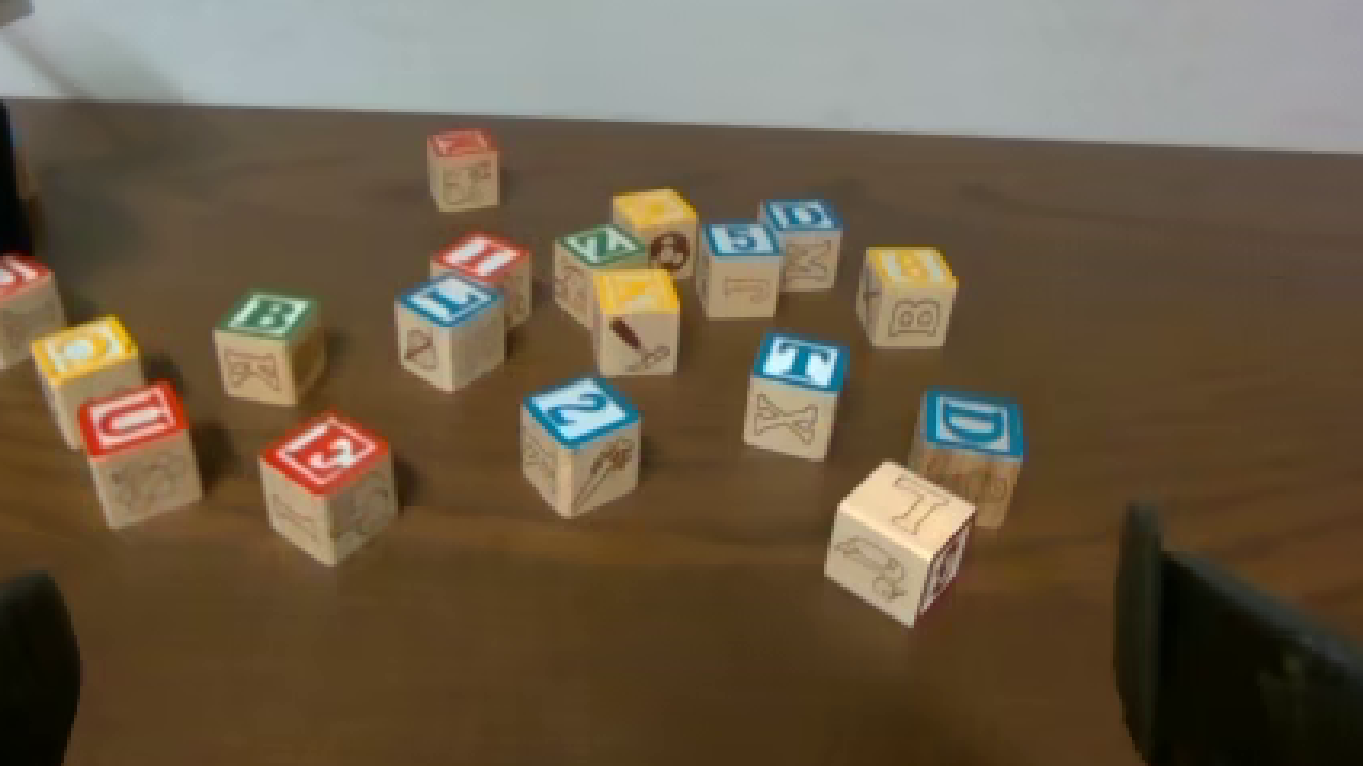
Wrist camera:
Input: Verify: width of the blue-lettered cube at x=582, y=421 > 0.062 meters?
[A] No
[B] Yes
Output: [A]
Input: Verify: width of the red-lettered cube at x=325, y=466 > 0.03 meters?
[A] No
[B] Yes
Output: [B]
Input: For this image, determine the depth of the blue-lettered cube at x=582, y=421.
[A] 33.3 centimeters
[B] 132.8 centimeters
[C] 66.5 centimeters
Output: [A]
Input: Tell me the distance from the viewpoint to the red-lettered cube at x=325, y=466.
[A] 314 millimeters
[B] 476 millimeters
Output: [A]
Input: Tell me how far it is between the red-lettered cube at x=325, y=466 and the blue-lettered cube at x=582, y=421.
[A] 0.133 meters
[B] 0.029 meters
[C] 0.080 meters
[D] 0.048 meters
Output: [C]
